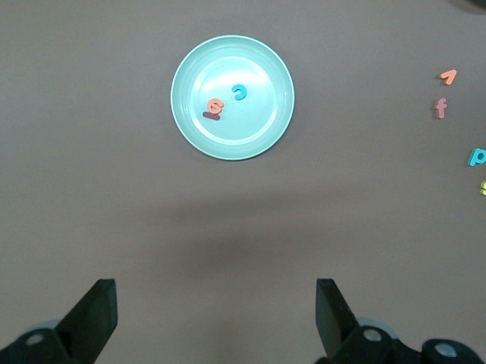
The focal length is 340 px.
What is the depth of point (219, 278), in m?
0.602
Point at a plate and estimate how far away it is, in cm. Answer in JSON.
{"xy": [232, 89], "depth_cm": 55.7}
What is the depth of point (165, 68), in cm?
56.1
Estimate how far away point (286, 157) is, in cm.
57.6
